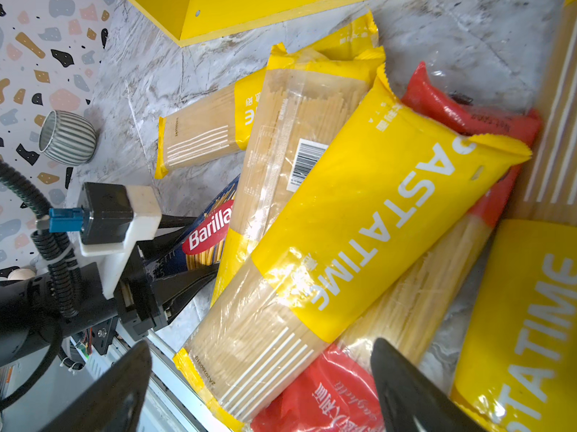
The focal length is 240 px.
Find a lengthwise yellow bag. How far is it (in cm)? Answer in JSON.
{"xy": [400, 176], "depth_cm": 13.3}
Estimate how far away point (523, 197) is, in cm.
14.4
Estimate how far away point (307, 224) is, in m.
0.158
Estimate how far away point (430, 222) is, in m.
0.132
